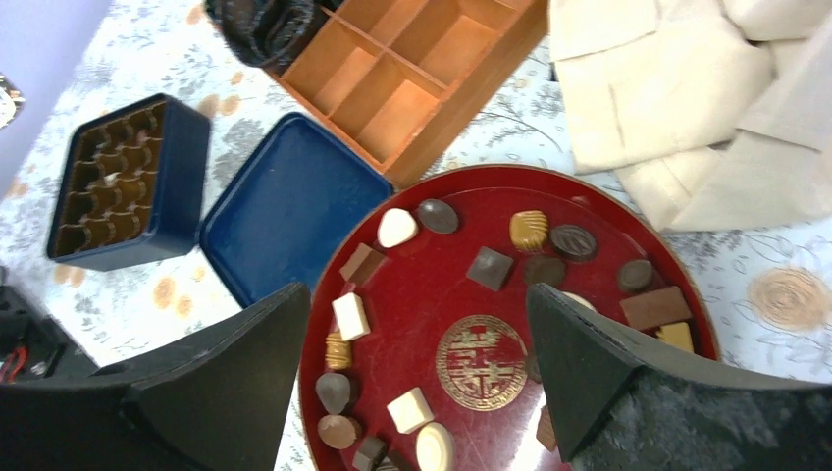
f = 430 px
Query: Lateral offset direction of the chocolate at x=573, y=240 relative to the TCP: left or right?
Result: right
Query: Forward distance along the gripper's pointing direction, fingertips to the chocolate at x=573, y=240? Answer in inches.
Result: 4.4 inches
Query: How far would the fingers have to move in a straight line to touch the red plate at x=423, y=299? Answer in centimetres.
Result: 20.4 centimetres
